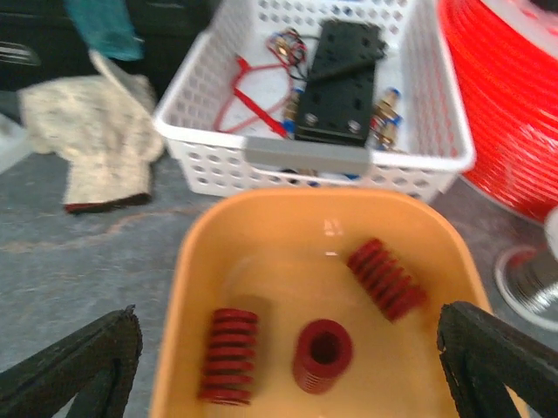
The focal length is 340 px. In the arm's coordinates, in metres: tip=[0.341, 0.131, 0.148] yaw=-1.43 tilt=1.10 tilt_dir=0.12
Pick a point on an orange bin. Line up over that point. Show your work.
Orange bin: at (266, 252)
Going straight down, the gripper lands at: (274, 391)
Error right in the image: about -0.007 m
Error up in the image: about 0.091 m
Image right, in the arm's axes = (cos(yaw), sin(yaw)) = (cos(-1.43), sin(-1.43)) = (0.140, -0.990)
Image up, in the arm's axes = (-sin(yaw), cos(yaw)) = (0.990, 0.140)
Move = error right * image right + error up * image up = -0.007 * (0.140, -0.990) + 0.091 * (0.990, 0.140) = (0.089, 0.020) m
New position = tip + move = (0.341, 0.131) + (0.089, 0.020) = (0.430, 0.151) m
Length of the move = sqrt(0.089^2 + 0.020^2) = 0.091 m
Lined up before the move (within 0.02 m)? 0.091 >= 0.02, so no
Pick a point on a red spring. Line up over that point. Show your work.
Red spring: at (392, 289)
Going straight down, the gripper lands at: (274, 391)
Error right in the image: about 0.076 m
Error up in the image: about 0.056 m
Image right, in the arm's axes = (cos(yaw), sin(yaw)) = (cos(-1.43), sin(-1.43)) = (0.140, -0.990)
Image up, in the arm's axes = (-sin(yaw), cos(yaw)) = (0.990, 0.140)
Move = error right * image right + error up * image up = 0.076 * (0.140, -0.990) + 0.056 * (0.990, 0.140) = (0.066, -0.067) m
New position = tip + move = (0.341, 0.131) + (0.066, -0.067) = (0.407, 0.064) m
Length of the move = sqrt(0.066^2 + (-0.067)^2) = 0.094 m
Lined up before the move (within 0.02 m)? 0.094 >= 0.02, so no
